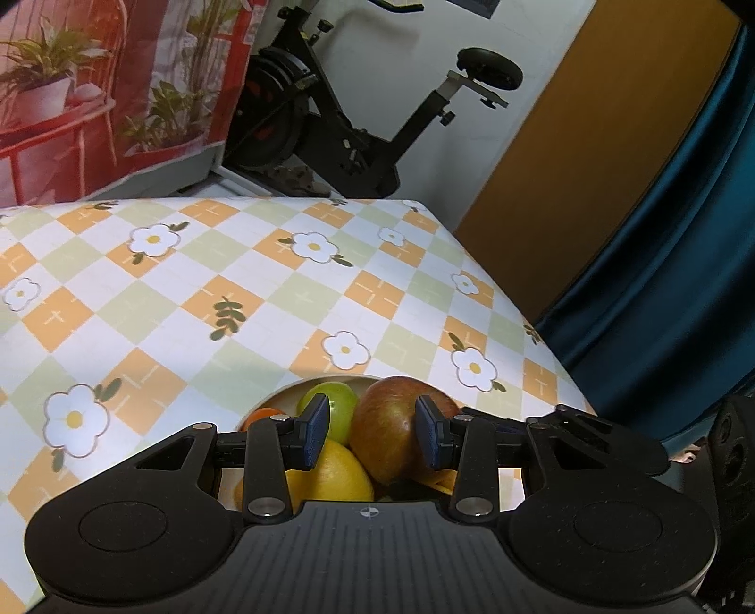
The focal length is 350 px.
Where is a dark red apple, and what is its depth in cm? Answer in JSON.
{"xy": [383, 442], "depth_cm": 15.4}
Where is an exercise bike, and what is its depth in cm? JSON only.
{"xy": [273, 126], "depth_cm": 110.7}
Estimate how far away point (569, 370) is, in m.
0.719
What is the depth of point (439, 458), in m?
0.104
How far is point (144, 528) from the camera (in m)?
0.046
